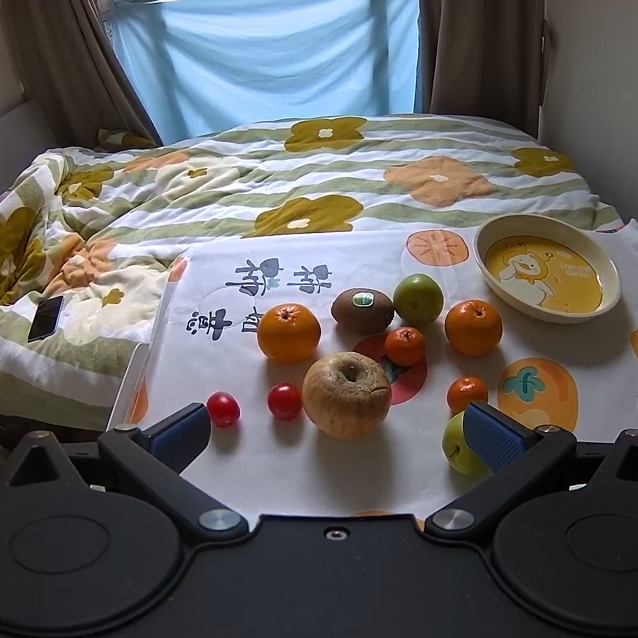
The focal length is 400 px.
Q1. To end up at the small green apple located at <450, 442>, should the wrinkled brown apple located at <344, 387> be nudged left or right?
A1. Right

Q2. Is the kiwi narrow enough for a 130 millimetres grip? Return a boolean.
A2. True

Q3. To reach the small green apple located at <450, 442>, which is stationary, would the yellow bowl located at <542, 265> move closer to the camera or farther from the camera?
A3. Closer

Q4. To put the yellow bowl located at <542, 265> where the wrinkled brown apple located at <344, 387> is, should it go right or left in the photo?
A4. Left

